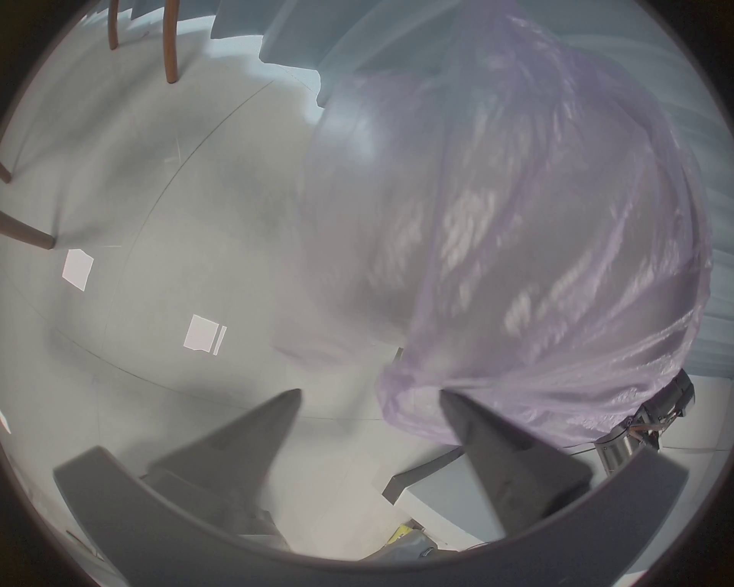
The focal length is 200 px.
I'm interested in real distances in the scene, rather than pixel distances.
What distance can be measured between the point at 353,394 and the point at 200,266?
21.10 inches

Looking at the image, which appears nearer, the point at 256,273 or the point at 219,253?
the point at 219,253

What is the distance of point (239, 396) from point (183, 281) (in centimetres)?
27.6

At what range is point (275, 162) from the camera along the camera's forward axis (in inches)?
14.69

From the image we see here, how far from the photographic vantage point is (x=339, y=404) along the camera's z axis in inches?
21.81

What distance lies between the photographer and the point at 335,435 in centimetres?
55.5

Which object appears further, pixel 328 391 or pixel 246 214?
pixel 328 391

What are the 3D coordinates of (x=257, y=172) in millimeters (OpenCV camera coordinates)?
(-234, -262, 354)

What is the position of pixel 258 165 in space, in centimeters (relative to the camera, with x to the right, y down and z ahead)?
(-23.5, -27.8, 35.0)

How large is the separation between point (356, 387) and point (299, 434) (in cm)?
22.2

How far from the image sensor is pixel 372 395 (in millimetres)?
638

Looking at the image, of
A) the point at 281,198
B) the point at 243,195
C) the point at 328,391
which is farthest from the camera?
the point at 328,391

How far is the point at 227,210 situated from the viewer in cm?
32.9

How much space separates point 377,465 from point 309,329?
2.440ft

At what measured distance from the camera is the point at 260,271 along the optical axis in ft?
1.278

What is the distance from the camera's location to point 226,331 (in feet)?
1.163

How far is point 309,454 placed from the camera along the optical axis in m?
0.499

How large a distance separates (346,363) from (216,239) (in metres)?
0.446

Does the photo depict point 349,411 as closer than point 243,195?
No

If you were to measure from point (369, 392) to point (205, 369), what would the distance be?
19.27 inches

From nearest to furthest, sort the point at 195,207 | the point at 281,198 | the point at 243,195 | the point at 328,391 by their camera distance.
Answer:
the point at 195,207, the point at 243,195, the point at 281,198, the point at 328,391

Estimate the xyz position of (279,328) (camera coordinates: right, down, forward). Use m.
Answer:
(-0.198, 0.080, 0.426)

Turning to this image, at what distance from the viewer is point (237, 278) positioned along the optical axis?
0.361m
